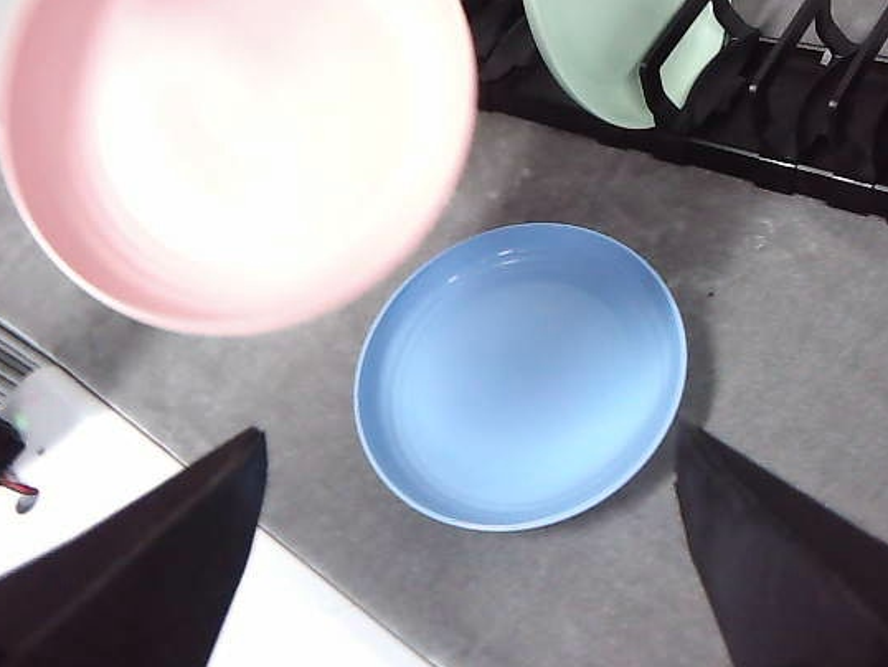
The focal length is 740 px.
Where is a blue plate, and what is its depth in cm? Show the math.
Location: (524, 368)
Edges: (379, 472), (662, 283)
Size in the image = √((662 − 379)² + (472 − 283)²) = 340 px
True size ≈ 19.4 cm
Depth = focal length × true size ÷ size in the image = 740 × 19.4 ÷ 340 = 42.2 cm
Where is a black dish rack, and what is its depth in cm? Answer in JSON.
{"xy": [831, 121], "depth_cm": 40.7}
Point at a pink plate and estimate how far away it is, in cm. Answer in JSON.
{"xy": [236, 108], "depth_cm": 33.6}
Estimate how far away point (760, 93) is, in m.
0.431
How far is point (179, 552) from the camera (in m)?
0.093
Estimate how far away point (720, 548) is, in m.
0.103
